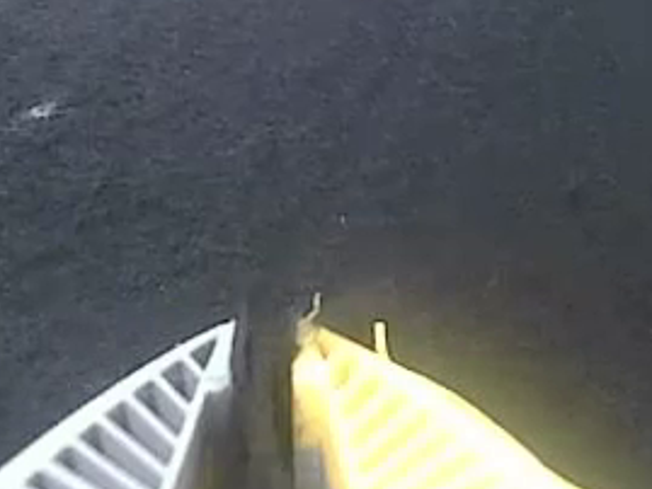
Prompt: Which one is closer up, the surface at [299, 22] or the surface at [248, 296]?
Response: the surface at [248, 296]

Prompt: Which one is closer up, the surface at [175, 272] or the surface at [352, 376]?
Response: the surface at [352, 376]

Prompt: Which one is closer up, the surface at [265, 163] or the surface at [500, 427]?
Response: the surface at [500, 427]

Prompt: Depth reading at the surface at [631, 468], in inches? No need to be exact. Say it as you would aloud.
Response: ten inches

